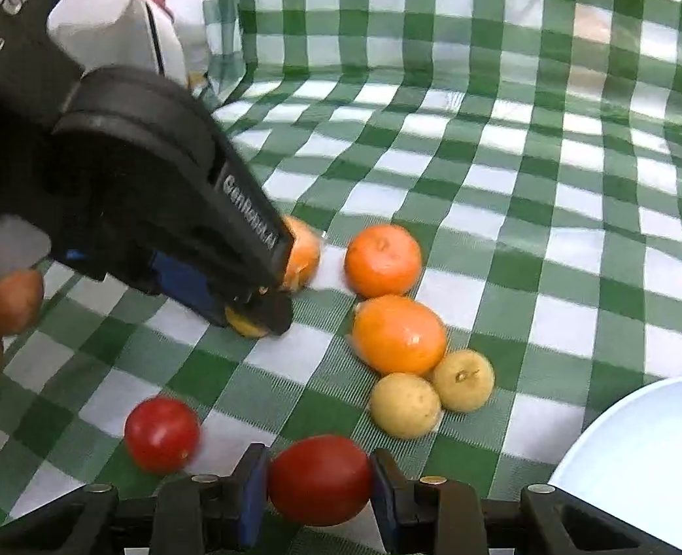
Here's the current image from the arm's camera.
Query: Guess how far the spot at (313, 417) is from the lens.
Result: 20.3 centimetres.
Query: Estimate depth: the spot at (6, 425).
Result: 19.6 centimetres.
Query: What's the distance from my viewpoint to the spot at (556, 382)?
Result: 20.5 centimetres.
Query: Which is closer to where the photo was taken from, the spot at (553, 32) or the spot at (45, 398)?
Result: The spot at (45, 398).
